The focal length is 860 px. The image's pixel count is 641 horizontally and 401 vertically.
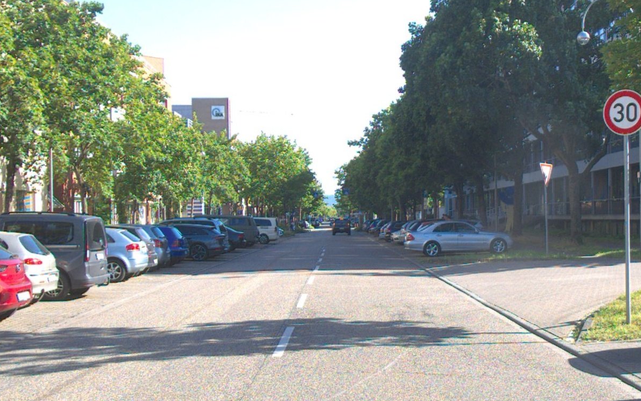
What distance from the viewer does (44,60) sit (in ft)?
103

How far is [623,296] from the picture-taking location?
14.2 m

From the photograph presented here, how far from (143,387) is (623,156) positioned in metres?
48.5

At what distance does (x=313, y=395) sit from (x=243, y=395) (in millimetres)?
656

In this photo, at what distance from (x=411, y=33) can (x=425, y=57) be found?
6.52 metres

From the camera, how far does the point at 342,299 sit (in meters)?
17.7

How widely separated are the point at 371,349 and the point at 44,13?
25538mm

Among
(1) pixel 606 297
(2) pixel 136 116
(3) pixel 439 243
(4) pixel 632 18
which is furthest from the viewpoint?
(2) pixel 136 116

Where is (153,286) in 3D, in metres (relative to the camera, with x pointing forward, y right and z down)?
(23.03, -4.33, 2.13)

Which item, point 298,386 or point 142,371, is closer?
point 298,386

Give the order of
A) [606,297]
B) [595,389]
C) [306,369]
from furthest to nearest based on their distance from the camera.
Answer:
[606,297]
[306,369]
[595,389]

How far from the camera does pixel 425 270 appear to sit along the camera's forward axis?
2795 centimetres

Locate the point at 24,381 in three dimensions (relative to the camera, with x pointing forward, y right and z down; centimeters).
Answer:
(936, -309, 181)

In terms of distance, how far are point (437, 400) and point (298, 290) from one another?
41.4 feet

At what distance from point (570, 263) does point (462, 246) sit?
11507mm

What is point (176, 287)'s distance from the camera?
22.6 meters

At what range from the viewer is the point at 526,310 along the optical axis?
14673mm

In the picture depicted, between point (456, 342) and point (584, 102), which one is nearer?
point (456, 342)

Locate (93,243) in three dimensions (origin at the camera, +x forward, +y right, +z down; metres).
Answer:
(19.10, -4.85, 0.88)

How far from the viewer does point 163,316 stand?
15.5m

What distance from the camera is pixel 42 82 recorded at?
28129 mm

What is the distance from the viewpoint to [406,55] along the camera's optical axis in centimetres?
3828

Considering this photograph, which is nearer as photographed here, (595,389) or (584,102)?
(595,389)
